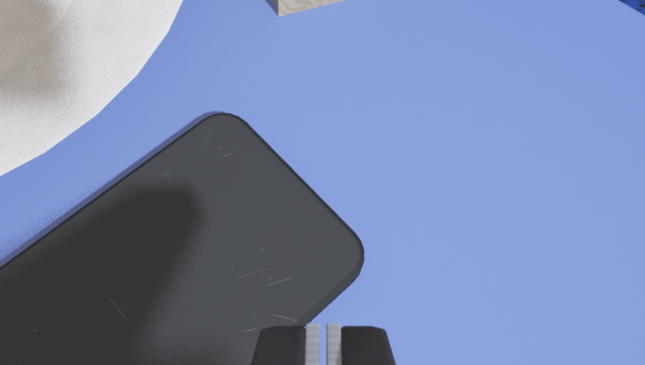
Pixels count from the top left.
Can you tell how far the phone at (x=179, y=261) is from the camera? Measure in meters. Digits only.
0.189
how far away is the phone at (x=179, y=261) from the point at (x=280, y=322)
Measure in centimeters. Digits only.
3.7
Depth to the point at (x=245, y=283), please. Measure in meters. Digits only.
0.187
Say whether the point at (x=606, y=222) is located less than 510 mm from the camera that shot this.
Yep.
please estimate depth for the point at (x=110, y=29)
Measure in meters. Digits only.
0.218
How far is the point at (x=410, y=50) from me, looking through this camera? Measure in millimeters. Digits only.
235
